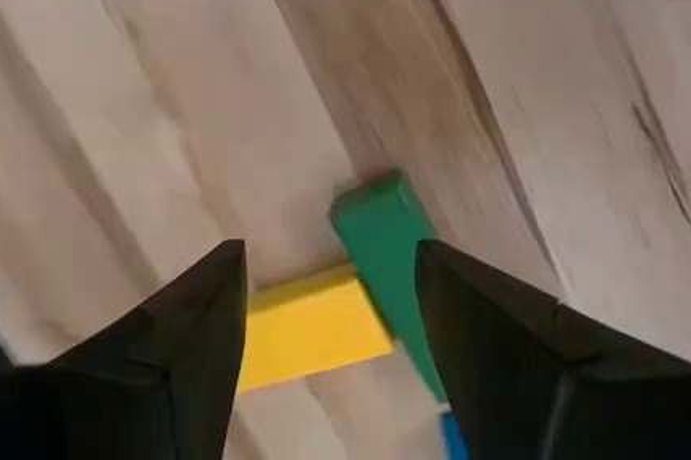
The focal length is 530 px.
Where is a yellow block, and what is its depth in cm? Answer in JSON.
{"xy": [317, 331], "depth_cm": 17.4}
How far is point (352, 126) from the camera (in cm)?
16.0
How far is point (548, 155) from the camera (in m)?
0.148
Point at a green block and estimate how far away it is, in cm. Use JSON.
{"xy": [378, 217], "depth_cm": 15.4}
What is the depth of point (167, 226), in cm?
19.1
